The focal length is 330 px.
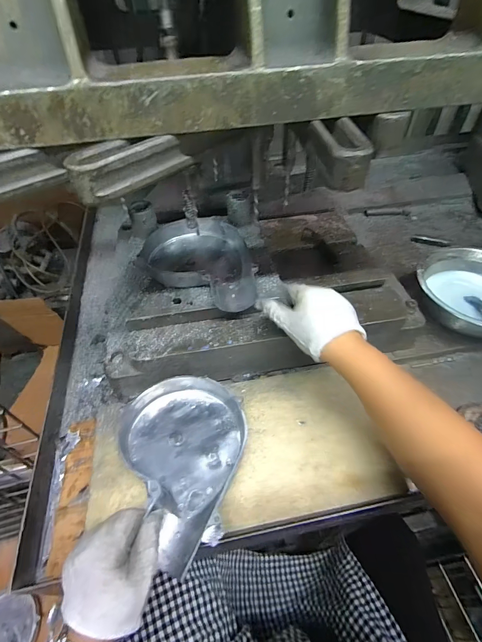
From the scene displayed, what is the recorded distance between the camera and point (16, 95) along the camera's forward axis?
0.693ft

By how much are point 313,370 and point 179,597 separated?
347 millimetres

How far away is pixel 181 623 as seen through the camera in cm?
41.5

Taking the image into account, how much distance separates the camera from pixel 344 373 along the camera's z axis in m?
0.347

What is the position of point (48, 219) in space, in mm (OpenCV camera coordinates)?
(-724, -381, 1240)

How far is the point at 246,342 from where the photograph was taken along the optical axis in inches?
17.44

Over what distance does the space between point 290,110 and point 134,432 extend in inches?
14.88

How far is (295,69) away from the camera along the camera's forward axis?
231mm

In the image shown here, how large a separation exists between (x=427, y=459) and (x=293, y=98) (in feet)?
1.054

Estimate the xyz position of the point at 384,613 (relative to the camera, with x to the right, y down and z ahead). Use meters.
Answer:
(0.199, 0.408, 0.460)

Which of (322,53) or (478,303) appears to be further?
(478,303)

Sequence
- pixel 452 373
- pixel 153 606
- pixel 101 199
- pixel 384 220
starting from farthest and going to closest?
pixel 384 220
pixel 452 373
pixel 153 606
pixel 101 199

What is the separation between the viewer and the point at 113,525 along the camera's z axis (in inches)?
11.94

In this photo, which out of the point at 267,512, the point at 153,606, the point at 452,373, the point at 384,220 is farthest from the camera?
the point at 384,220

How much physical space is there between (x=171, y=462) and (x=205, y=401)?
8.9 centimetres

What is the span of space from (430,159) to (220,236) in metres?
0.820

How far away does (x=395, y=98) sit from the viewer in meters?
0.256

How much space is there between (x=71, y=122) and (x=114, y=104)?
32 millimetres

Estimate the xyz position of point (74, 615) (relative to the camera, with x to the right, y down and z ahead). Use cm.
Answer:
(-14.1, 25.0, 28.1)

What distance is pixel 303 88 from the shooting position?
239 millimetres

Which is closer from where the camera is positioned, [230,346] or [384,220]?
[230,346]

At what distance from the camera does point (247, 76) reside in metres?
0.227

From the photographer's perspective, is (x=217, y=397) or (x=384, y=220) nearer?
(x=217, y=397)
